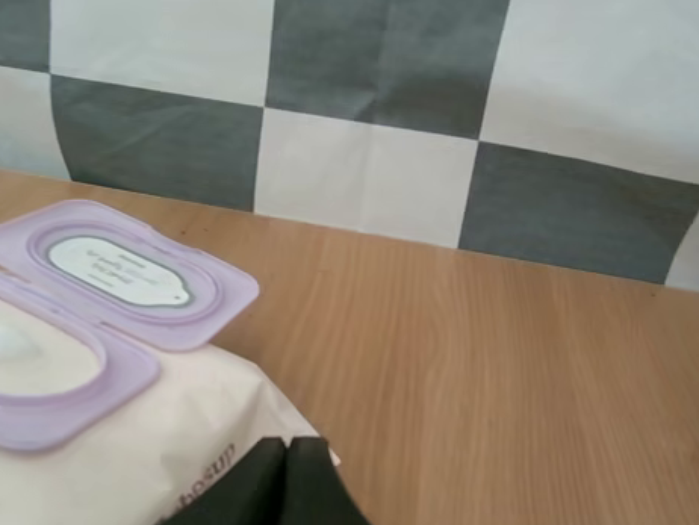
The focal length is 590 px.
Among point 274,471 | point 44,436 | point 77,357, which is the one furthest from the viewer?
point 77,357

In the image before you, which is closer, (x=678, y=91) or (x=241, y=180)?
(x=678, y=91)

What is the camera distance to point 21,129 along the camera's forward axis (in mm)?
457

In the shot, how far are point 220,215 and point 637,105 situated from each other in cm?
29.8

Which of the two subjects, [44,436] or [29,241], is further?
[29,241]

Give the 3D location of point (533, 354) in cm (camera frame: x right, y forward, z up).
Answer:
(11.0, 34.7, -5.6)

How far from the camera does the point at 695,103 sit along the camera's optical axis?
0.37m

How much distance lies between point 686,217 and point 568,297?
10.0 centimetres

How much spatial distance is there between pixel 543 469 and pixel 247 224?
269mm

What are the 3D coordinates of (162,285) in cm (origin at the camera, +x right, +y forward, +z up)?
(-8.2, 25.8, -1.0)

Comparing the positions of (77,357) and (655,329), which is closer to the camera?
(77,357)

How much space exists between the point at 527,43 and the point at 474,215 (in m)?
0.12

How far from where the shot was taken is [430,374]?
0.32 metres

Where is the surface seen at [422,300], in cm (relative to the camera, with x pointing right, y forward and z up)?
(4.8, 38.2, -2.5)

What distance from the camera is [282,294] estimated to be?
369mm

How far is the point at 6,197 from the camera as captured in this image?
16.91 inches

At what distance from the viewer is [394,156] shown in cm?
43.3

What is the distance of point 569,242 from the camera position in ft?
1.42

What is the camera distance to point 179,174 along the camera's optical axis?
45.3 cm

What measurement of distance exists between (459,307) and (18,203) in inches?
12.56

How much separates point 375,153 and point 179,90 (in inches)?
5.90

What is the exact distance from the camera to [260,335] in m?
0.33

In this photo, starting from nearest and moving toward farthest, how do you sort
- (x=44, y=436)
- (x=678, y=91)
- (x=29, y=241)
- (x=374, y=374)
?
(x=44, y=436) → (x=29, y=241) → (x=374, y=374) → (x=678, y=91)
